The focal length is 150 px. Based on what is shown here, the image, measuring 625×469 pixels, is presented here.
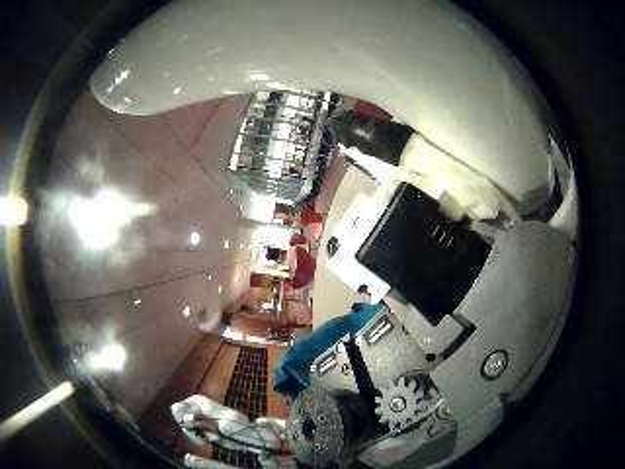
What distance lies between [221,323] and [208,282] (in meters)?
1.993

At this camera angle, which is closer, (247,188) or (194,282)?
(194,282)

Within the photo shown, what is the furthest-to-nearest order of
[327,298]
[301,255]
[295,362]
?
[301,255]
[327,298]
[295,362]

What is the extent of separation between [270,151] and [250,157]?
0.674 metres

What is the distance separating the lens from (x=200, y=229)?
3.136 meters

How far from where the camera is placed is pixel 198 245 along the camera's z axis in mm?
3109

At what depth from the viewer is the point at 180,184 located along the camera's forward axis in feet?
7.298

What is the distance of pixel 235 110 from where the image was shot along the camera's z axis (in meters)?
3.231

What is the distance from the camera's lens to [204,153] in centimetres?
267.4

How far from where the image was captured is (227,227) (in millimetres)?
4503

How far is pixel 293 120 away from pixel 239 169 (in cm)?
237.6

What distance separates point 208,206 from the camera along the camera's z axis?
3.318m

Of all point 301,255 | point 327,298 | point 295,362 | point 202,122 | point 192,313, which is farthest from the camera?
point 192,313

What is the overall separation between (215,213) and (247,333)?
4.008 m

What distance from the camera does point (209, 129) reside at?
2.583m

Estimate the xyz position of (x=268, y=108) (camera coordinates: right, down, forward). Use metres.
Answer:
(-1.321, -3.766, 3.582)

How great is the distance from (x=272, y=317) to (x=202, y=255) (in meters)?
3.235

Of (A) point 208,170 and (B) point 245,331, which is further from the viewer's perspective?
(B) point 245,331

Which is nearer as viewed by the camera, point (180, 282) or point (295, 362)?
point (295, 362)

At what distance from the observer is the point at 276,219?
17.991 feet

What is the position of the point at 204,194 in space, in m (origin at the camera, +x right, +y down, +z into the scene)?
(-2.651, -0.897, 3.067)

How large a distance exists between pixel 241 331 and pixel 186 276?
282.1cm

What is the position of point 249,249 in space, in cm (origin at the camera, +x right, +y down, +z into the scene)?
(-258.7, 76.3, 578.7)
